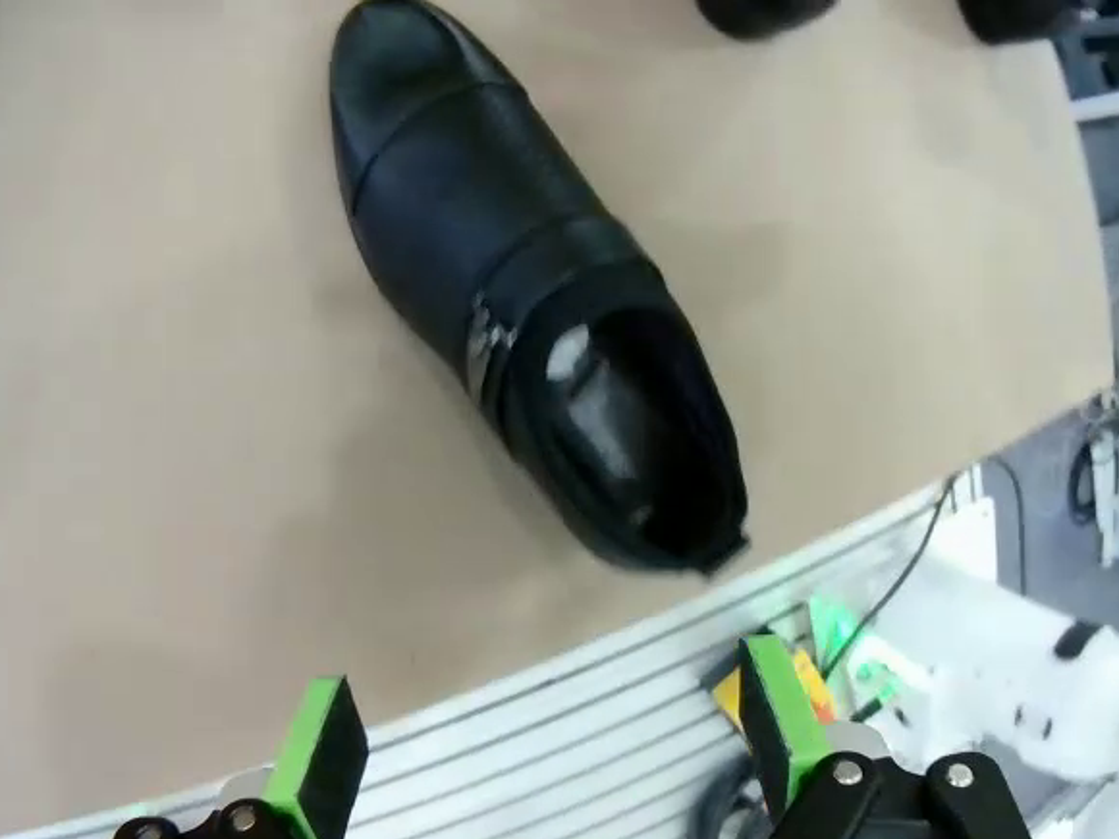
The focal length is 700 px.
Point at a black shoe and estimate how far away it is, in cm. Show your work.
Location: (491, 245)
Opposite edges: (442, 357), (619, 226)
Span in pixels = sqrt((619 - 442)**2 + (357 - 226)**2) = 220 px
Actual span ~ 8.2 cm
Depth = focal length * actual span / span in pixels = 700 * 8.2 / 220 = 26.1 cm
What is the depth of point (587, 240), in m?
0.233
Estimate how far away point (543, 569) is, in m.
0.339
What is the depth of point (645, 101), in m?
0.311
